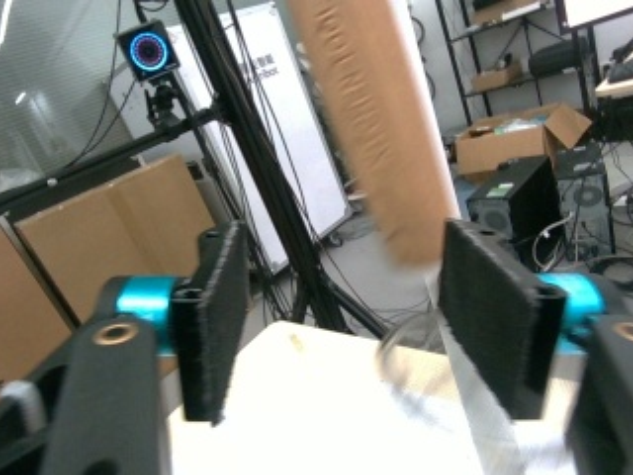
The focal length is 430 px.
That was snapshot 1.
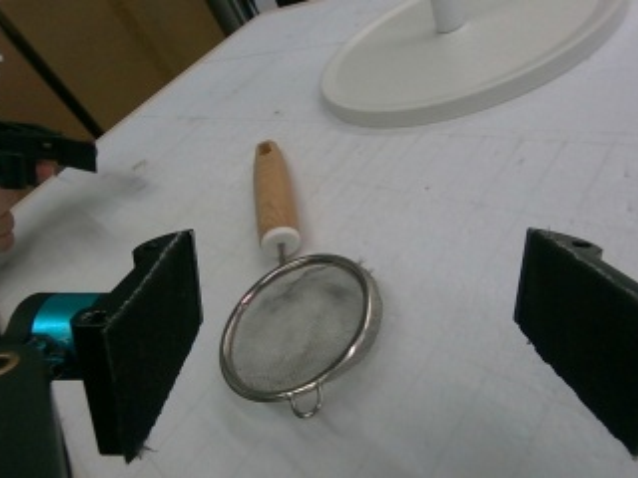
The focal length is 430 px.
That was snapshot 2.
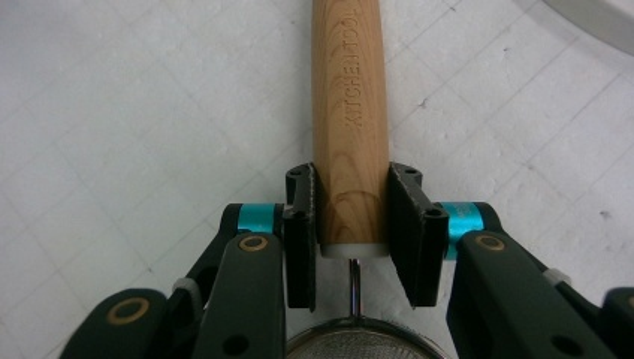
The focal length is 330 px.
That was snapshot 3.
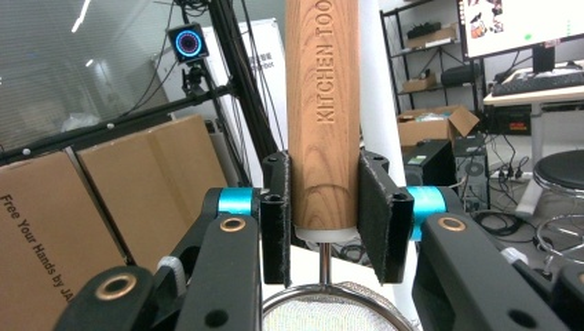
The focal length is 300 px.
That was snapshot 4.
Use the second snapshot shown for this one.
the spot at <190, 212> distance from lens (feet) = 1
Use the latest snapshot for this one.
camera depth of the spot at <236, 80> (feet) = 4
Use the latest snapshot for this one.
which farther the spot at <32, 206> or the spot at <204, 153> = spot at <204, 153>
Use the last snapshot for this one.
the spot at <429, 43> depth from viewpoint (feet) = 8
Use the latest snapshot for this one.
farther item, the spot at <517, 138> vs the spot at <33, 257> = spot at <517, 138>
